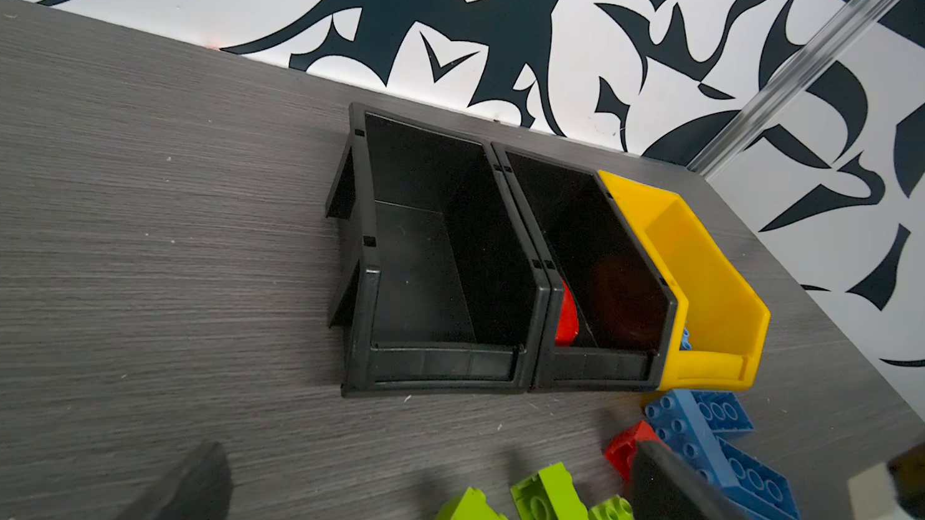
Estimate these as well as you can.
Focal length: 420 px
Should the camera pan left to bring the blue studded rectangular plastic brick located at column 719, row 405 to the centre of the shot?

no

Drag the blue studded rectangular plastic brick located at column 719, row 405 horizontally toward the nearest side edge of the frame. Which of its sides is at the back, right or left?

left

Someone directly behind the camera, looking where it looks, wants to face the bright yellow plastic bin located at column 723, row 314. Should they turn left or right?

right

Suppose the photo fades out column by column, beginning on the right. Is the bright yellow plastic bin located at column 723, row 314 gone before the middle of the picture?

yes

